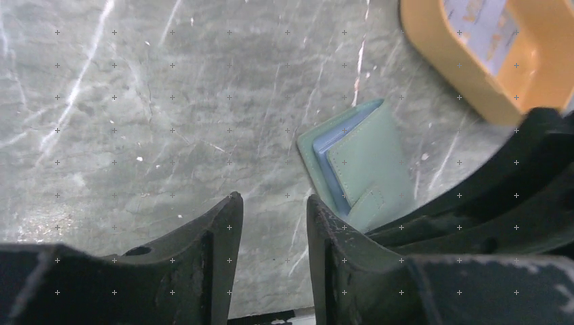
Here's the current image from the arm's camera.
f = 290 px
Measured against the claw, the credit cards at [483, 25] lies right.
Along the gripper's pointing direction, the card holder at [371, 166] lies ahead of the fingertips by 5.6 centimetres.
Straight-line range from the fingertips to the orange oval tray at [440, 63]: 18.2 centimetres.
